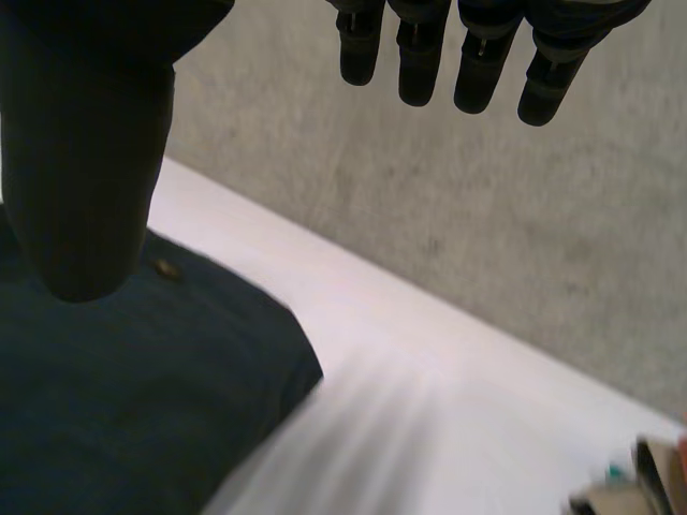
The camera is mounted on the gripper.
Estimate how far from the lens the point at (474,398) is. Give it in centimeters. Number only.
43.3
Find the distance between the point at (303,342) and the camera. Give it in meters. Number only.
0.396
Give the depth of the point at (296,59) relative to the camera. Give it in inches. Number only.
27.6
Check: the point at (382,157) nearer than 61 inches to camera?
yes
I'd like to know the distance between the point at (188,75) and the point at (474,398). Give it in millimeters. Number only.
740
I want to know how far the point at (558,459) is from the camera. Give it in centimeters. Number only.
38.8
